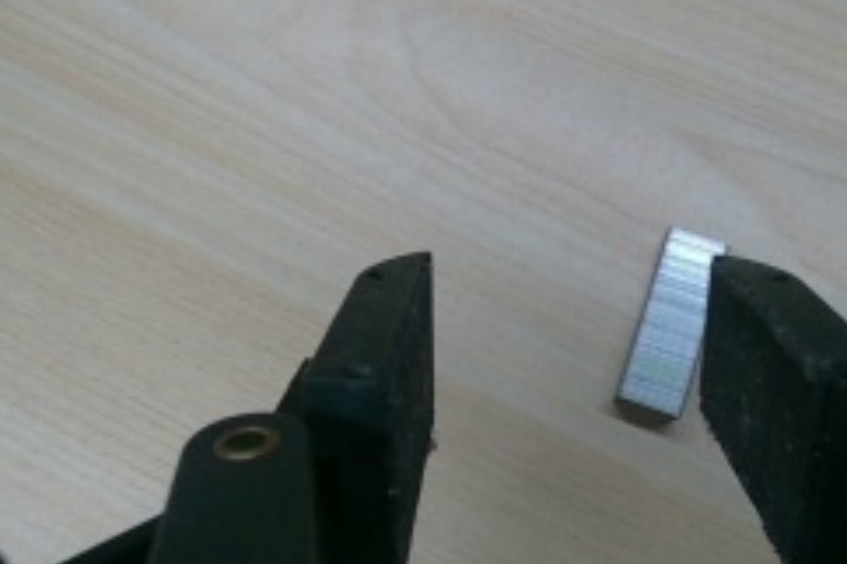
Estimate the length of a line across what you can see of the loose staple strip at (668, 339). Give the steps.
Real span ≈ 3.6 cm
Endpoints: (648, 406), (700, 235)
Span in the image = √((700 - 648)² + (406 - 235)²) = 179 px
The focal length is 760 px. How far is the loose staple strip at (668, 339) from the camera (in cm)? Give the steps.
Distance = focal length · real span / span in the image = 760 · 3.6 / 179 = 15.3 cm
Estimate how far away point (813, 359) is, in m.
0.07
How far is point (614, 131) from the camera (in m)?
0.17
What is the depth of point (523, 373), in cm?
15.4
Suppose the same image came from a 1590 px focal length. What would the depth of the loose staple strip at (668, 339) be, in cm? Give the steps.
Distance = focal length · real span / span in the image = 1590 · 3.6 / 179 = 32.0 cm
